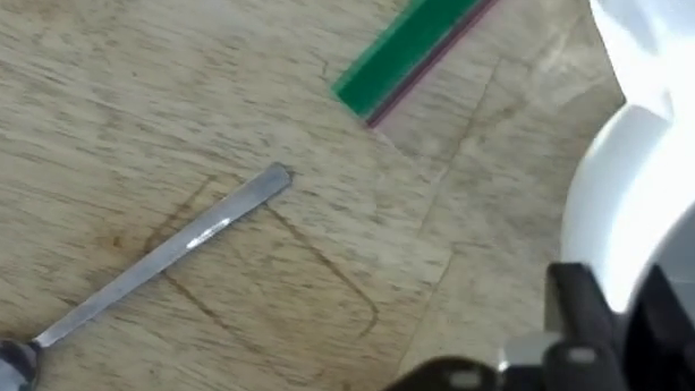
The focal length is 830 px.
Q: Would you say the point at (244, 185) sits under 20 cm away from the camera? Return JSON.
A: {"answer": false}
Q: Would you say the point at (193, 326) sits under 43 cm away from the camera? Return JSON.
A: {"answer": true}
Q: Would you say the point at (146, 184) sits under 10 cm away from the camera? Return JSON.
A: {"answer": false}
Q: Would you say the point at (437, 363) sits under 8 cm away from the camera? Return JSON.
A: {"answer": false}
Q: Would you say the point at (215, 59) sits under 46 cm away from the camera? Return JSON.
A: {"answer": true}
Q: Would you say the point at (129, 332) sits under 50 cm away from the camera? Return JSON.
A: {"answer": true}
